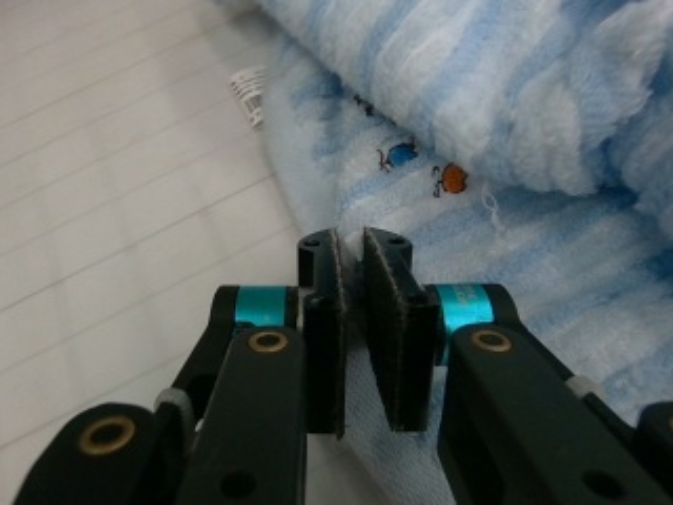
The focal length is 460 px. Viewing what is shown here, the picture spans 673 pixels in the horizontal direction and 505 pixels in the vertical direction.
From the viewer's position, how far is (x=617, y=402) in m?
0.09

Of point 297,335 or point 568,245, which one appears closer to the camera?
point 297,335

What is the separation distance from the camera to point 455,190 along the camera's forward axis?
119mm

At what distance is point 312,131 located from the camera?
14.3 centimetres

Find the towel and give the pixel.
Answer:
(531, 116)

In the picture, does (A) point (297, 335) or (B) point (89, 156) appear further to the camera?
(B) point (89, 156)

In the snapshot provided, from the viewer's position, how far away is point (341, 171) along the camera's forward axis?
135 mm

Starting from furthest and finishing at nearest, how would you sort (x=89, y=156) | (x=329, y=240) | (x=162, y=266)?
(x=89, y=156) > (x=162, y=266) > (x=329, y=240)

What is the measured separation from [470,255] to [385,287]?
2.9 centimetres

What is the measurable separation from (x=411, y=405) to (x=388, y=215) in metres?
0.05

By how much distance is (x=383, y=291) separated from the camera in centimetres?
8.6

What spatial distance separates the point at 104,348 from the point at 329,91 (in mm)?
104

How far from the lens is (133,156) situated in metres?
0.15

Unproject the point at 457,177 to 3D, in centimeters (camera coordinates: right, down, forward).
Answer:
(3.3, -2.1, 12.8)

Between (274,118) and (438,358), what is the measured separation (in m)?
0.10

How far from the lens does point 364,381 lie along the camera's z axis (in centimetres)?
9.2

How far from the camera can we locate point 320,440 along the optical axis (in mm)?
87

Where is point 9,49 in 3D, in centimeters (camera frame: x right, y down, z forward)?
(-14.3, -8.9, 18.8)
